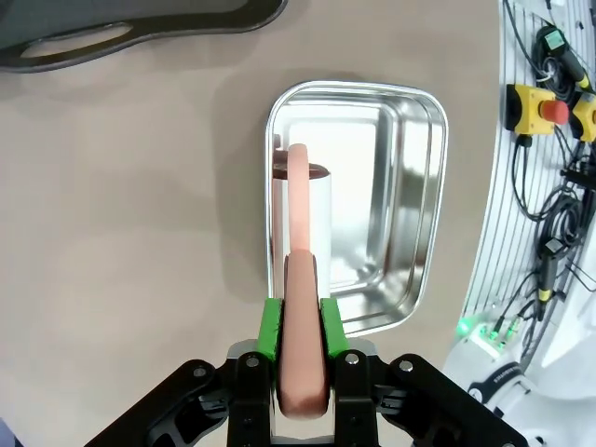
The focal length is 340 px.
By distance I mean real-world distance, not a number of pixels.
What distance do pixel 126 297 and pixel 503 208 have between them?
23.50 inches

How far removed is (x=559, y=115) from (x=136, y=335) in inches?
23.83

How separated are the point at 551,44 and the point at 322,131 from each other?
510 millimetres

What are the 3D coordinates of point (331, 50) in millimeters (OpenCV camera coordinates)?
(25, -132, 227)

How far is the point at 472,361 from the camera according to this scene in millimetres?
567

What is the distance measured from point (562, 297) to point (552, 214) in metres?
0.296

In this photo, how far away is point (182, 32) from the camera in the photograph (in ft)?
0.575

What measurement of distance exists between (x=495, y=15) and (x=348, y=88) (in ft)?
0.709

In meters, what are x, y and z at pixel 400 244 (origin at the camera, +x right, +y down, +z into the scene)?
(0.088, 0.013, 0.280)

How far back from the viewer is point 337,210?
27.7 centimetres

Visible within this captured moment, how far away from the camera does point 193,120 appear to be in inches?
8.69

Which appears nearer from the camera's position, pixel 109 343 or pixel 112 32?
pixel 112 32

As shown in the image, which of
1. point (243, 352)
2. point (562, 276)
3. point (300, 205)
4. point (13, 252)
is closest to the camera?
point (243, 352)

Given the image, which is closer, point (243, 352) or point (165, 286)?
point (243, 352)

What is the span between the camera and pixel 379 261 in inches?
11.86

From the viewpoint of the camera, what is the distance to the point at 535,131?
429mm

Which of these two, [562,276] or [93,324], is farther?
[562,276]

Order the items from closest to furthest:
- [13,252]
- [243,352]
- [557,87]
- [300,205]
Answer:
[243,352] < [300,205] < [13,252] < [557,87]

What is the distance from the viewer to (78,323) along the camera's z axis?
9.71 inches

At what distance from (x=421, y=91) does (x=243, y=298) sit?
0.698 ft

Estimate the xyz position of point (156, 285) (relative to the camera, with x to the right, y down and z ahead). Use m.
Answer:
(-0.114, 0.046, 0.256)

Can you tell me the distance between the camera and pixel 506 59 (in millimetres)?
432

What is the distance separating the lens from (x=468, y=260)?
0.343 metres
